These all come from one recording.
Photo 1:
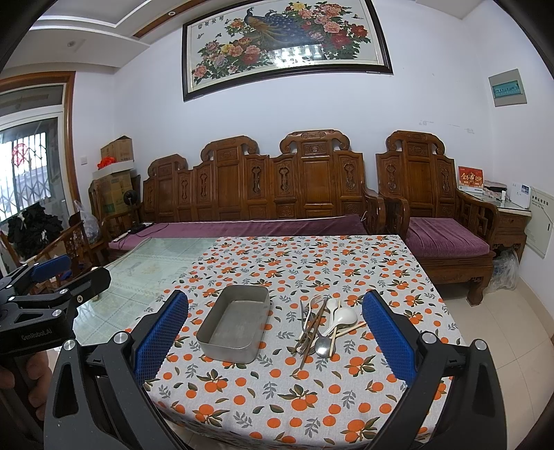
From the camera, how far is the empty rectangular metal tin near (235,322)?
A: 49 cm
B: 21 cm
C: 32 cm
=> A: 49 cm
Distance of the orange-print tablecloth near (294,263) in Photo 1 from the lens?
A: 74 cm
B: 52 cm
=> A: 74 cm
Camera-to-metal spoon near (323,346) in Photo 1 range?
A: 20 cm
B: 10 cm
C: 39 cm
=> C: 39 cm
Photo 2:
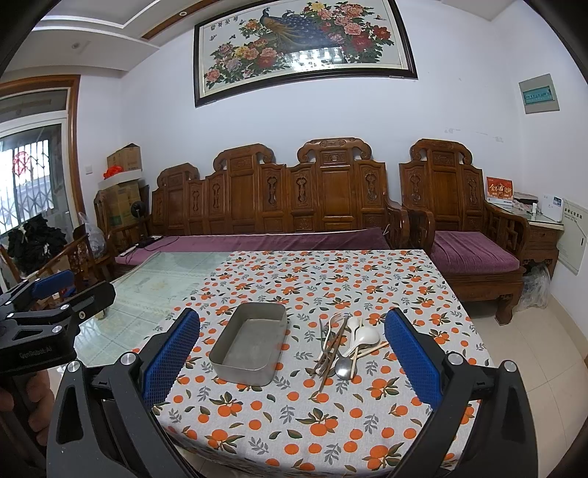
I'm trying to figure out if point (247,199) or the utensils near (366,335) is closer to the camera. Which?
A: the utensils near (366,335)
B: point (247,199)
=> A: the utensils near (366,335)
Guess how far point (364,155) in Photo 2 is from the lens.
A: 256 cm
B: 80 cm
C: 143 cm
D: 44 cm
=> C: 143 cm
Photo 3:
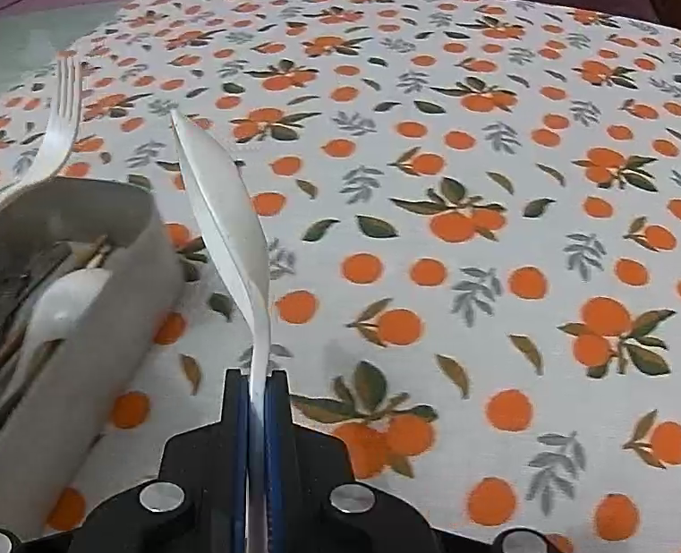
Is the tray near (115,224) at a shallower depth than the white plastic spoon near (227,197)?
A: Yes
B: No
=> B: No
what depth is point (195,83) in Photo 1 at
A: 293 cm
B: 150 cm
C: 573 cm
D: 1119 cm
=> B: 150 cm
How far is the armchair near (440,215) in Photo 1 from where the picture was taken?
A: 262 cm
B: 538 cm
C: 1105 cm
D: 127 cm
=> D: 127 cm
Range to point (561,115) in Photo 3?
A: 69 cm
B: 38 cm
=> B: 38 cm
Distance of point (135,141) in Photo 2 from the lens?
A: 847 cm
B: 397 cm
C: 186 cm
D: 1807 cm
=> C: 186 cm
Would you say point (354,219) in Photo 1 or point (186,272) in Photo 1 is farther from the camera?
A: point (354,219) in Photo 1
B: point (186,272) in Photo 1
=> A: point (354,219) in Photo 1
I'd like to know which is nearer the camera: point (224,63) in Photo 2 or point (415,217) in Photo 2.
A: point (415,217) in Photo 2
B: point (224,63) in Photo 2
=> A: point (415,217) in Photo 2
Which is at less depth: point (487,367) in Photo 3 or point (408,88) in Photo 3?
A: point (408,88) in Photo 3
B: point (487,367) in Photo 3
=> B: point (487,367) in Photo 3
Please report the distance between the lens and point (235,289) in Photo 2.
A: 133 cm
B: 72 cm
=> B: 72 cm
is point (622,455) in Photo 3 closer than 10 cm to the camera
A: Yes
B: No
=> B: No
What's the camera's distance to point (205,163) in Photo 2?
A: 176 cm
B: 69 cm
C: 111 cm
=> A: 176 cm
